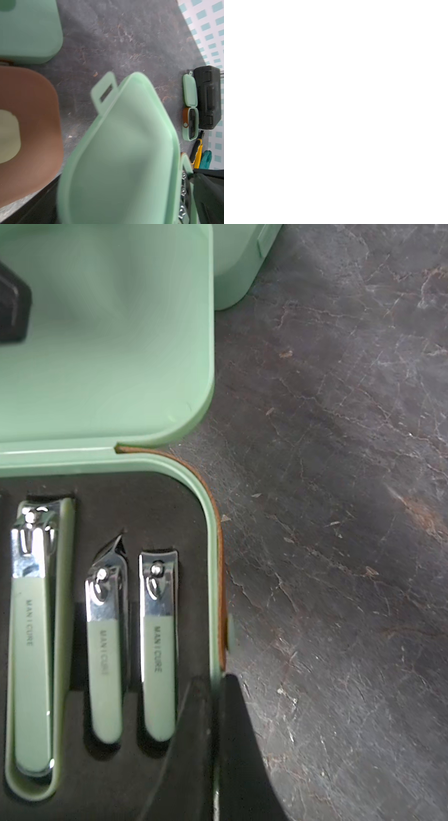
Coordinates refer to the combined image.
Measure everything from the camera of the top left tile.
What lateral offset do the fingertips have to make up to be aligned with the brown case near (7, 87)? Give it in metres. 0.100 metres left
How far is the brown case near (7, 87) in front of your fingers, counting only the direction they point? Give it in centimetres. ~3.6 centimetres
